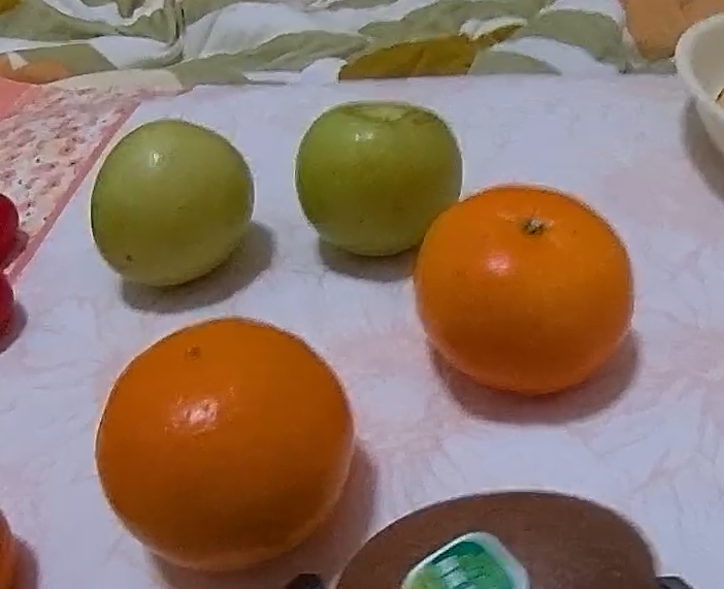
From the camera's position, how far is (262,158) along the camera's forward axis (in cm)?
31.3

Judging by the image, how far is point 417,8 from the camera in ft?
2.932

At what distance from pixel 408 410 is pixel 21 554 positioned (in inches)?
4.41

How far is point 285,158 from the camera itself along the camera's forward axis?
0.310m

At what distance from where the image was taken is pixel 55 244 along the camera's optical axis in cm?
28.9

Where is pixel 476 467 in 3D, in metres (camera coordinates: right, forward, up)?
(0.028, 0.183, -0.042)

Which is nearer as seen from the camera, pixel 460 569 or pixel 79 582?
pixel 460 569

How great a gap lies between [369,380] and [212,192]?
7.7 centimetres

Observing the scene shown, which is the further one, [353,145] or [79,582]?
[353,145]

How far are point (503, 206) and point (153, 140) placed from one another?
0.115m

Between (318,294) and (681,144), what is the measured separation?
0.523ft

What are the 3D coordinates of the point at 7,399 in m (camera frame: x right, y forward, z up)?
(-0.115, 0.227, -0.030)

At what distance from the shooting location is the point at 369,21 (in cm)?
89.2

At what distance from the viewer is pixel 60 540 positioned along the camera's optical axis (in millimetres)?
184

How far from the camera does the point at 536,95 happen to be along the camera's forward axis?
0.328 m

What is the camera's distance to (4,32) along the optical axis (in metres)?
0.934

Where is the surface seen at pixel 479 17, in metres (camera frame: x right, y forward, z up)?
(0.126, 0.855, 0.327)

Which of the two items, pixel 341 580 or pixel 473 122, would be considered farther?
pixel 473 122

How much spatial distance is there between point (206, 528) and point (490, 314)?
8.2 centimetres

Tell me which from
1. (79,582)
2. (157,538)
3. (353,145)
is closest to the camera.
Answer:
(157,538)

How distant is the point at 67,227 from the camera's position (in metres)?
0.297

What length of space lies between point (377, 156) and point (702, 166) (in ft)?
0.443

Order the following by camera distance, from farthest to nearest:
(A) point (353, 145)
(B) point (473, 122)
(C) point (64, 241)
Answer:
(B) point (473, 122) > (C) point (64, 241) > (A) point (353, 145)
